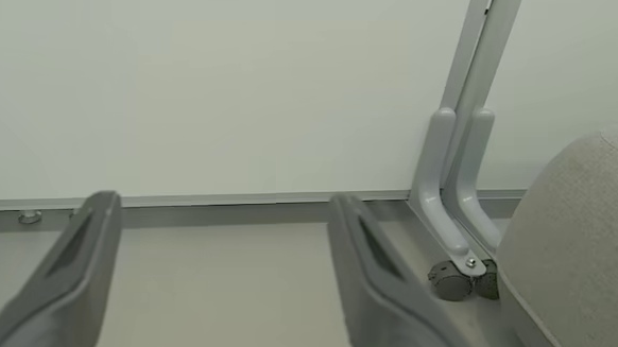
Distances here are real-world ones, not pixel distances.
The point at [373, 191] and the point at [170, 122] are 38 centimetres apart.
Of the point at [194, 46] and the point at [516, 32], the one in front from the camera's view is the point at [194, 46].
From the lens, the point at [170, 122] is about 77 centimetres away.
